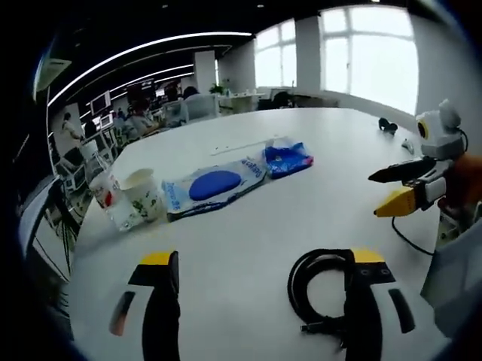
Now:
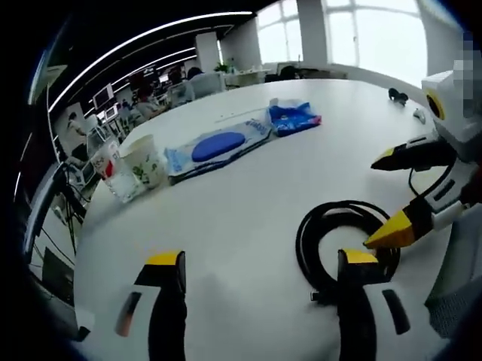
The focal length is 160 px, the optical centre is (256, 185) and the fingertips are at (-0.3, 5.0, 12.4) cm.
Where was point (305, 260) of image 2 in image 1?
[295, 297]
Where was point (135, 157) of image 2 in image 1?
[135, 192]
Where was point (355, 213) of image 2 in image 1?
[342, 259]
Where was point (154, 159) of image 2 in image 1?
[154, 195]
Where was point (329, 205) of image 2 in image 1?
[319, 252]
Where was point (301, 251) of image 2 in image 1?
[292, 290]
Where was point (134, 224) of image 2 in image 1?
[134, 256]
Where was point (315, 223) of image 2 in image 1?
[306, 268]
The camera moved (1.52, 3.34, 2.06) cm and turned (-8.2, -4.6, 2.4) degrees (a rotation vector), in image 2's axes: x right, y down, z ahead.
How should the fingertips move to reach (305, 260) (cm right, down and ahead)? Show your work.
In image 1: (295, 297)
Lens distortion: too large to triangulate
Depth by eye: about 13.0 cm
Right of the camera: about 4.4 cm
Down from the camera: about 6.8 cm
Offset = (right, down, depth) - fingertips = (4.4, 6.8, 13.0) - (-0.3, 5.0, 12.4) = (4.7, 1.8, 0.6) cm
Would the fingertips close on that exact spot? maybe
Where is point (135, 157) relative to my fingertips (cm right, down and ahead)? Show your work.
In image 1: (135, 192)
Lens distortion: too large to triangulate
Depth by eye: about 19.7 cm
Right of the camera: about -19.4 cm
Down from the camera: about -4.5 cm
Offset = (right, down, depth) - fingertips = (-19.4, -4.5, 19.7) - (-0.3, 5.0, 12.4) = (-19.1, -9.5, 7.3) cm
Would the fingertips close on that exact spot? no
